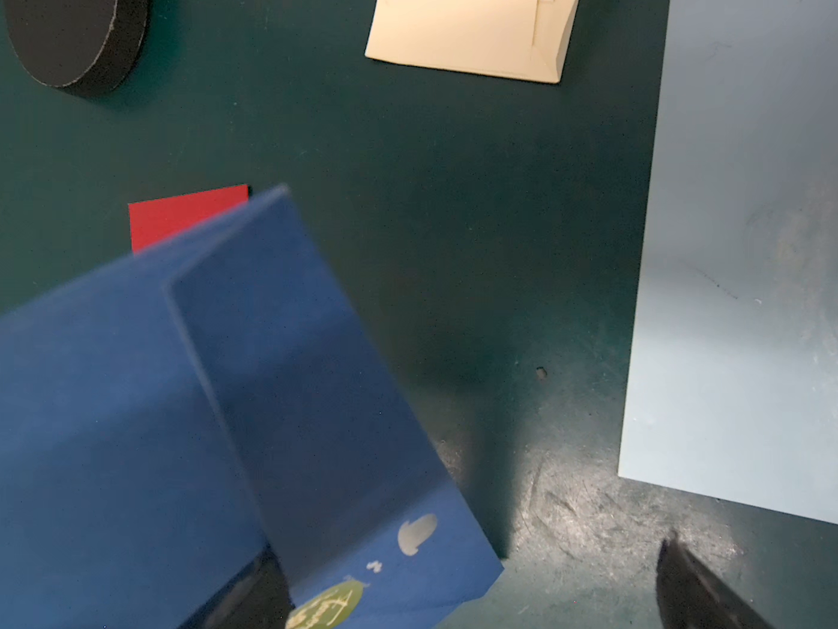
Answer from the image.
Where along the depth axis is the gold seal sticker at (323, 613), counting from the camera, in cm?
12
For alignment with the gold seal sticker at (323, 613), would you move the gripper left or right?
left
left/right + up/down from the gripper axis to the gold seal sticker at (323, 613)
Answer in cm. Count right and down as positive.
[-4, 3]
